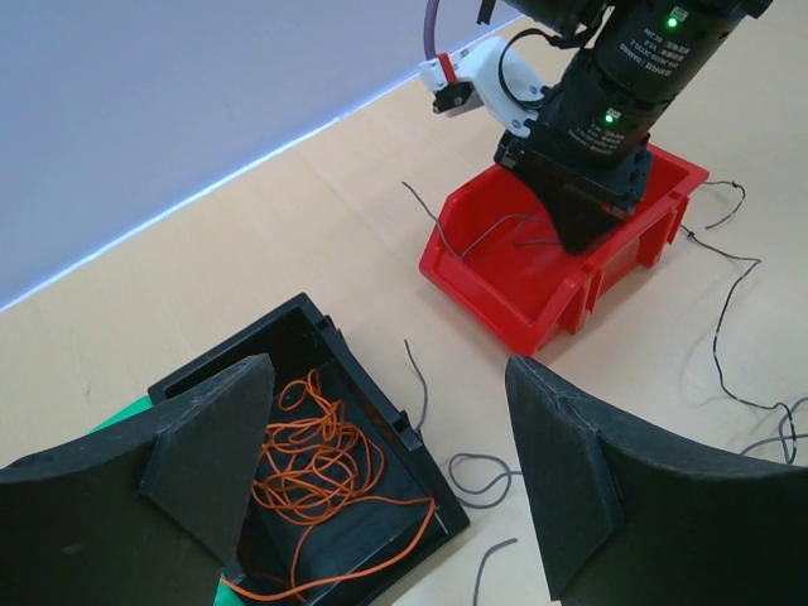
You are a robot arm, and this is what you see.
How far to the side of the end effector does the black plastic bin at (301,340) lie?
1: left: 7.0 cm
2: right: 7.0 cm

1

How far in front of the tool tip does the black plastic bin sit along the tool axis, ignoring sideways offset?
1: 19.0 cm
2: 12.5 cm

2

